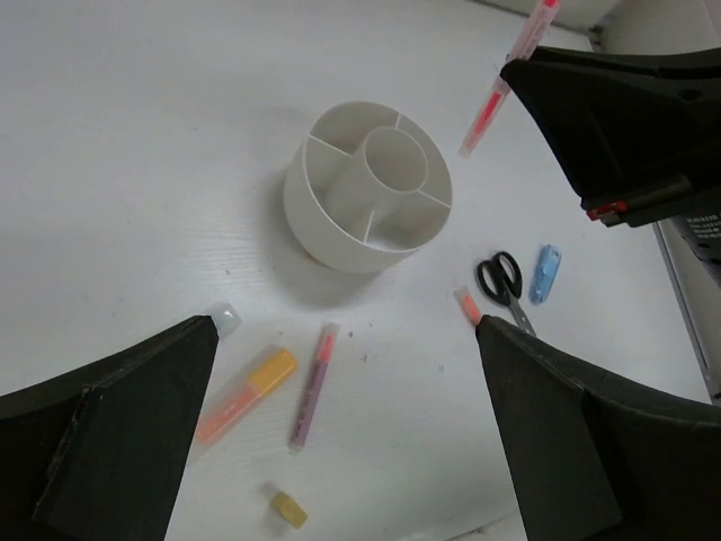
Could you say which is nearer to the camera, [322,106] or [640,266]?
[322,106]

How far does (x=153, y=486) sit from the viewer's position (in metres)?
0.107

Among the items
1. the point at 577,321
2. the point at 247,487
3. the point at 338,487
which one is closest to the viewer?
the point at 247,487

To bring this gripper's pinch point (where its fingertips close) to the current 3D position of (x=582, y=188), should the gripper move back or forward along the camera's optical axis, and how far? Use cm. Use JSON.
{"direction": "forward", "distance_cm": 8.6}

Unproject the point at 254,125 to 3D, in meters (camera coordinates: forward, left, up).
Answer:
(0.453, 0.113, 0.156)

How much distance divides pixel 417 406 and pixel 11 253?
37.2 centimetres

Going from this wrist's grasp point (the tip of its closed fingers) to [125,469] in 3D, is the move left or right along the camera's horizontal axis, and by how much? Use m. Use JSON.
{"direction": "left", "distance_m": 0.046}

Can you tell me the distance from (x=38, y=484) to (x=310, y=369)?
34.1cm

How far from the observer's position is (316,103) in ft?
1.619

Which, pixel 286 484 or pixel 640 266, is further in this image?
pixel 640 266

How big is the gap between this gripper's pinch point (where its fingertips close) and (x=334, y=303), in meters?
0.287

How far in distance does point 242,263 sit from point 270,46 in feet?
0.845

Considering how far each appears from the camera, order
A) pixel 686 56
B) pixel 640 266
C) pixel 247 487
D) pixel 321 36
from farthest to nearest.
pixel 640 266 → pixel 321 36 → pixel 247 487 → pixel 686 56

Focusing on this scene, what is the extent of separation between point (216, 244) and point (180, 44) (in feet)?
0.708

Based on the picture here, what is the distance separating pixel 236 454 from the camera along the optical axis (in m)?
0.361

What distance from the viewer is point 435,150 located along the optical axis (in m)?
0.422

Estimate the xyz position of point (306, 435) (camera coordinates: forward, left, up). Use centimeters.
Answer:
(38.5, 5.0, -13.9)

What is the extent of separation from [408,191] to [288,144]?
0.156m

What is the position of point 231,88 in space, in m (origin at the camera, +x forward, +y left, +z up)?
(0.454, 0.137, 0.195)

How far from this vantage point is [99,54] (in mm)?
405

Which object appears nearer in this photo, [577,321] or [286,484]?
[286,484]

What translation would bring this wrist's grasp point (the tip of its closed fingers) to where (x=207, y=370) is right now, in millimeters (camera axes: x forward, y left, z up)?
(-6, 45, -14)

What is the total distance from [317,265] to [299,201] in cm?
8.2

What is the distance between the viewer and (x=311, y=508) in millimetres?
374

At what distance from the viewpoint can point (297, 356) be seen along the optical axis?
406mm

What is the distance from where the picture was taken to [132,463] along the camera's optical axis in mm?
97

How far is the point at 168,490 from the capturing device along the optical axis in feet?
0.376
